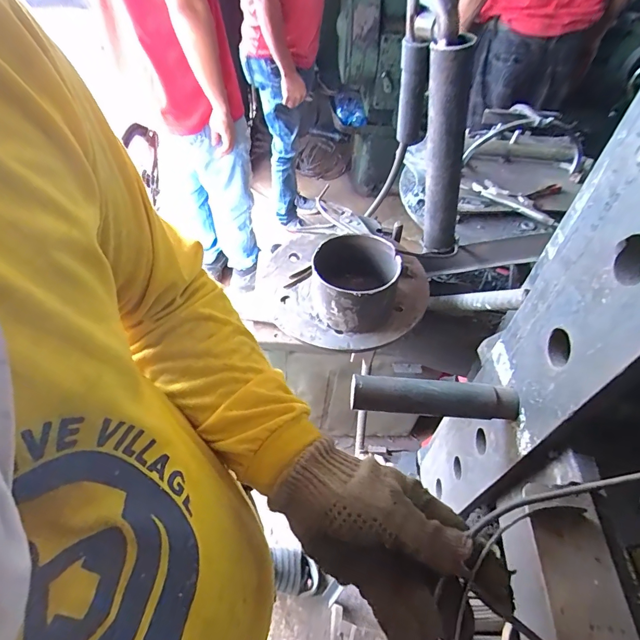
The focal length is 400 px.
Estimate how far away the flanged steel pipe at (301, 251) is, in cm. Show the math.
Edge pixels: (256, 281), (428, 281)
Real size ≈ 24.2 cm
Apparent size = 428 − 256 = 172 px
Distance from the camera = focal length × real size ÷ apparent size = 400 × 24.2 ÷ 172 = 56.3 cm
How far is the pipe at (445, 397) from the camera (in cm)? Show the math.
Edge pixels: (350, 392), (519, 404)
Real size ≈ 16.6 cm
Apparent size = √((519 − 350)² + (404 − 392)²) = 169 px
Distance from the camera = focal length × real size ÷ apparent size = 400 × 16.6 ÷ 169 = 39.3 cm
